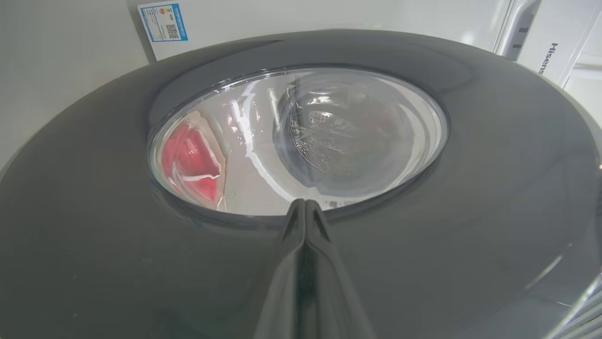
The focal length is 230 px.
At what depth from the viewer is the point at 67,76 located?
36.4cm

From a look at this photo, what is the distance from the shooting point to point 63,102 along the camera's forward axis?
0.367 m

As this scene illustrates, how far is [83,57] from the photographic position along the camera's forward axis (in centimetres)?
38.2

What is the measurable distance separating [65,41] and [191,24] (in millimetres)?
203

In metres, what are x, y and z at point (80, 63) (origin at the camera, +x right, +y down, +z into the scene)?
(-0.382, -0.171, 0.380)

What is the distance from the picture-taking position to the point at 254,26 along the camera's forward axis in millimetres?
339

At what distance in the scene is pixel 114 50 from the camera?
42.8 centimetres

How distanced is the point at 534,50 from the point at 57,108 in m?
0.682

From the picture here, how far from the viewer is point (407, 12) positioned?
0.282 meters

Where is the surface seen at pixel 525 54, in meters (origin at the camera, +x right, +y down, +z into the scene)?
(0.265, -0.127, 0.258)

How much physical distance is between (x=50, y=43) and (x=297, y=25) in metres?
0.389

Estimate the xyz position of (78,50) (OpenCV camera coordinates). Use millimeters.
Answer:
(-381, -190, 372)

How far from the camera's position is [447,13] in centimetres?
26.8

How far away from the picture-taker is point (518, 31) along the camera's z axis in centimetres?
24.9

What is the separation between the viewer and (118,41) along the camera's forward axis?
43.1cm
